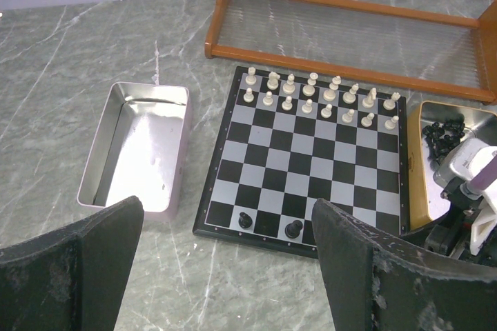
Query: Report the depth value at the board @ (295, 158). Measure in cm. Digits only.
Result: 43.0
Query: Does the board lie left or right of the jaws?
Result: right
